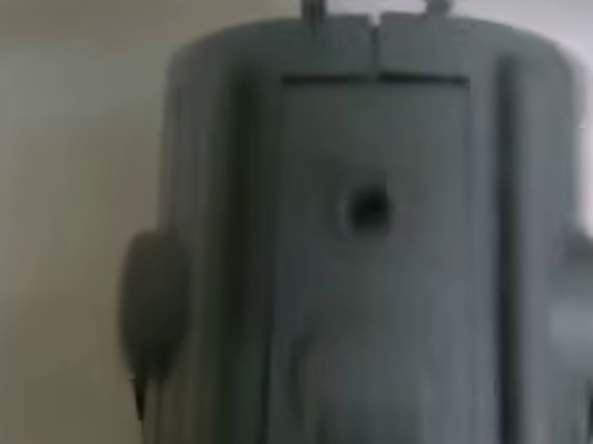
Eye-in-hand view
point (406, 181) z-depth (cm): 8.4
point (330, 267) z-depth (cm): 8.3
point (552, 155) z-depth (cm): 8.8
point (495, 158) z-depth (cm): 8.5
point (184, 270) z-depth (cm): 8.7
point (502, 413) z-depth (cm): 7.9
